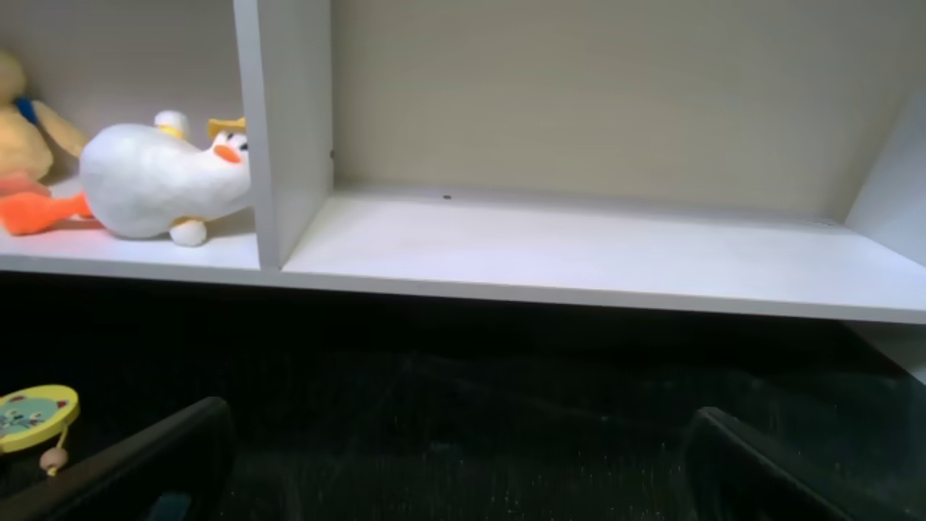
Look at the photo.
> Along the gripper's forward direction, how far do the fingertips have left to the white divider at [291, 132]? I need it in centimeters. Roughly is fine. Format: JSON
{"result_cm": 24}
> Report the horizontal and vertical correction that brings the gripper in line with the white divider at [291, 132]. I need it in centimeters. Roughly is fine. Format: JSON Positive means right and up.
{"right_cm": -12, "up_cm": 0}
